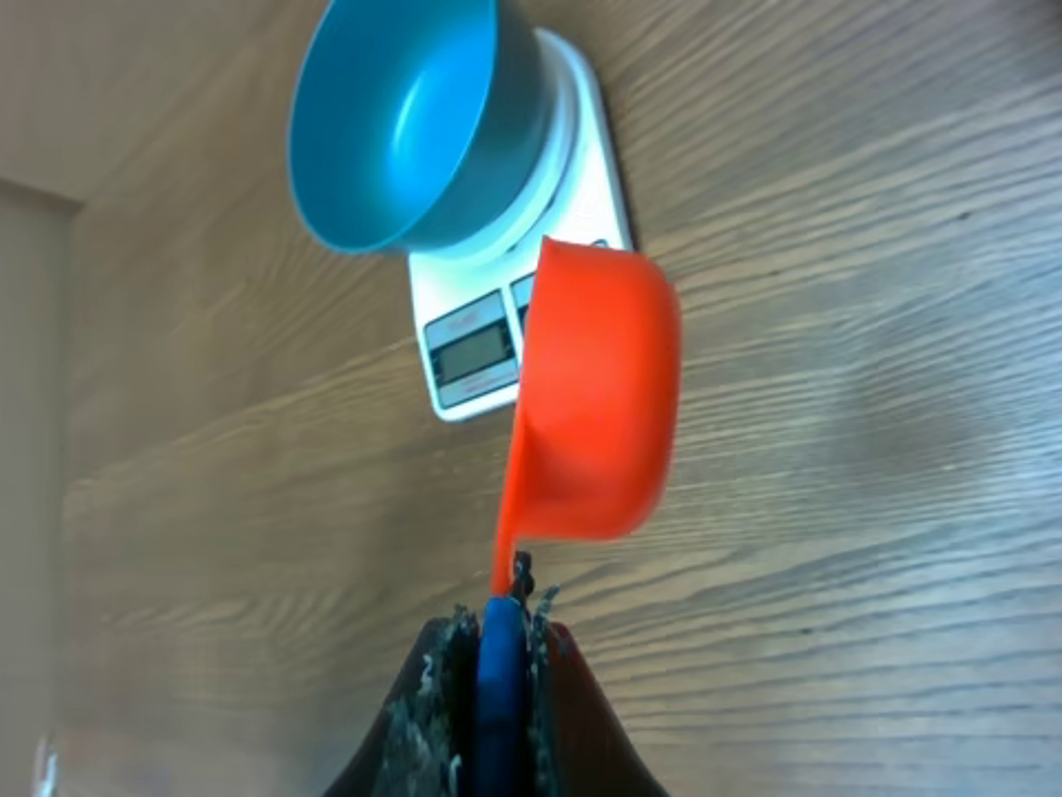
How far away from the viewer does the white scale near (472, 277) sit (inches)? That's 16.7 in.
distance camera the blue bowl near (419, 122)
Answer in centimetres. Its depth is about 44.4 cm.
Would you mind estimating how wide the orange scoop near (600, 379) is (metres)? It measures about 0.027 m.
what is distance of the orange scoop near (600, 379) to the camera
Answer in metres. Close to 0.120 m.
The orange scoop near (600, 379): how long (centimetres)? Somewhere around 5.3 cm.
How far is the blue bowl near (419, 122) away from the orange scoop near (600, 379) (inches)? 14.6 in or so.
